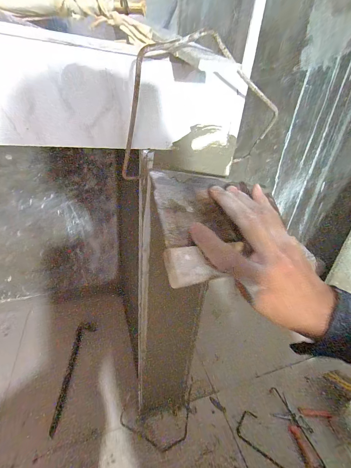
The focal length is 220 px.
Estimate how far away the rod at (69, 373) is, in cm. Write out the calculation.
Edges: (93, 322), (48, 435)
Real size ≈ 39.8 cm
Apparent size = √((93 - 48)² + (435 - 322)²) = 122 px
Distance from the camera = focal length · real size / apparent size = 220 · 39.8 / 122 = 71.8 cm
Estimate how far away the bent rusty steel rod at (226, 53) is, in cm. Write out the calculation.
Edges: (130, 110), (278, 110)
Real size ≈ 17.9 cm
Apparent size = 278 - 130 = 148 px
Distance from the camera = focal length · real size / apparent size = 220 · 17.9 / 148 = 26.6 cm
